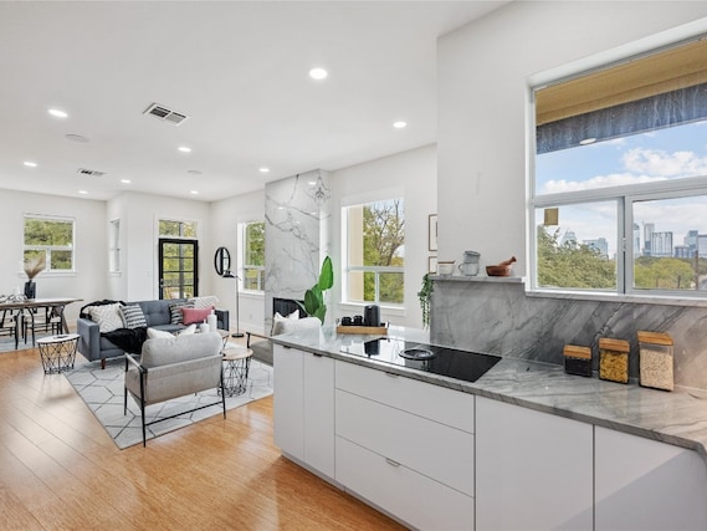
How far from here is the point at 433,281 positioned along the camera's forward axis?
2285 mm

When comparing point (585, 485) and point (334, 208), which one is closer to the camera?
point (585, 485)

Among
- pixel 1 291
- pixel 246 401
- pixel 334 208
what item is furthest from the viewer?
pixel 1 291

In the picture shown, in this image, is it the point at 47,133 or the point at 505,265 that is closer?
the point at 505,265

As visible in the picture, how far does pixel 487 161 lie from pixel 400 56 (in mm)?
1114

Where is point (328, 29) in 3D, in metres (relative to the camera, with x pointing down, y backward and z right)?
(-1.52, -2.25, -0.16)

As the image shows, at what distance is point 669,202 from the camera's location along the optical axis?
167 cm

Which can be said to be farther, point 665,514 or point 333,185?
point 333,185

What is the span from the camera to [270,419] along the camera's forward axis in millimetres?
3219

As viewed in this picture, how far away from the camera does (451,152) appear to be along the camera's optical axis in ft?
7.26

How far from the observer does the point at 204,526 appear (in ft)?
6.23

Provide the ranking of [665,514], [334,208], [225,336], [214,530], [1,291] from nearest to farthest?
[665,514]
[214,530]
[225,336]
[334,208]
[1,291]

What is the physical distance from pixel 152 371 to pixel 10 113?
2960 mm

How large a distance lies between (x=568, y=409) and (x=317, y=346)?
1.41 metres

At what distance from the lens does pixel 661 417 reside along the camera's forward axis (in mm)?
1256

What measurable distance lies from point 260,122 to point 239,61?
44.1 inches

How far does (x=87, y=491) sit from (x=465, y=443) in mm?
2332

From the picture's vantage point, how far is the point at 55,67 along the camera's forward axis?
101 inches

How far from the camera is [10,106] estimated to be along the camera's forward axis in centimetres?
315

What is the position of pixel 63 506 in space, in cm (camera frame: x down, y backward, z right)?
(143, -201, -172)

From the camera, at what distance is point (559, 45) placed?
73.0 inches

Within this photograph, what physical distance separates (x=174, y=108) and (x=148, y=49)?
0.97 metres

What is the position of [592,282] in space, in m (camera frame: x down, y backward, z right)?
(0.09, -1.90, 1.26)
